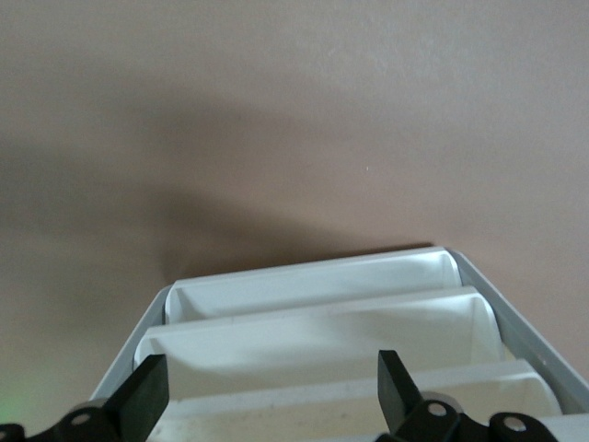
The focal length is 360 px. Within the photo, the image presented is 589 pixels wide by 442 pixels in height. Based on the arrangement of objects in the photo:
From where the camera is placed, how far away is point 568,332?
373 millimetres

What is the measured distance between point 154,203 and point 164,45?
0.126 meters

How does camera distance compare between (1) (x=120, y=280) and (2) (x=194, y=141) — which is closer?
(2) (x=194, y=141)

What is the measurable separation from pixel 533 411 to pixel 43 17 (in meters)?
0.394

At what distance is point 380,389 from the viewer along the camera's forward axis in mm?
143

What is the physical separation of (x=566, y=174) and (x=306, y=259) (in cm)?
23.7

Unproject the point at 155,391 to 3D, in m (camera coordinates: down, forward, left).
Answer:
(0.065, 0.137, 0.055)

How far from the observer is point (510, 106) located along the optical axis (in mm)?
280

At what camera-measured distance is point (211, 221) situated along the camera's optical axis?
314 millimetres

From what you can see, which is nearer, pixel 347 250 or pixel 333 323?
pixel 333 323

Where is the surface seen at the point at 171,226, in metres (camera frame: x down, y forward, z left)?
(0.001, 0.315, 0.111)

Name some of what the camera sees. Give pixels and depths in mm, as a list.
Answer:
- stacked drawer fronts [312,335]: 263 mm

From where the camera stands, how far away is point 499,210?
316mm

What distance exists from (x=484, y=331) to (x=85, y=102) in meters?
0.336

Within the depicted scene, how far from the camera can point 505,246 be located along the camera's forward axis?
0.330 meters

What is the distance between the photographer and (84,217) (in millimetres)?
311

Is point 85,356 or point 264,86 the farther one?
point 85,356

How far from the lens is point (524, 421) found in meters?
0.094
